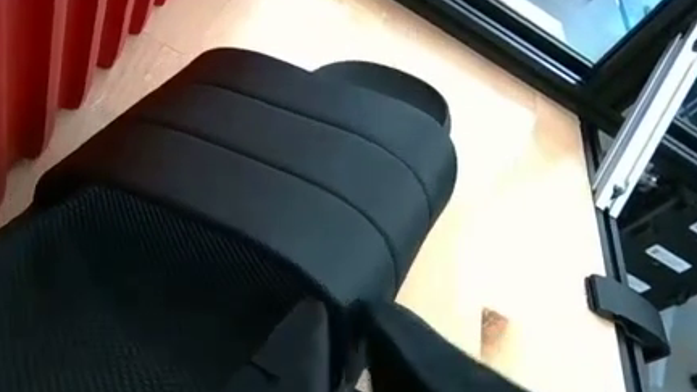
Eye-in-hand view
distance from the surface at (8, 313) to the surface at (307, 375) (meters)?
roughly 0.086 m
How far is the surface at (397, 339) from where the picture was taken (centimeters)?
roughly 8.4 cm
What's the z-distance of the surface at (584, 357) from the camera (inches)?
roughly 11.0 in
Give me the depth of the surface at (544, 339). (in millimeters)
roughly 274 mm
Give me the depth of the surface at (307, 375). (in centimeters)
roughly 6.9 cm
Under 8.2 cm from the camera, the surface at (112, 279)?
nope
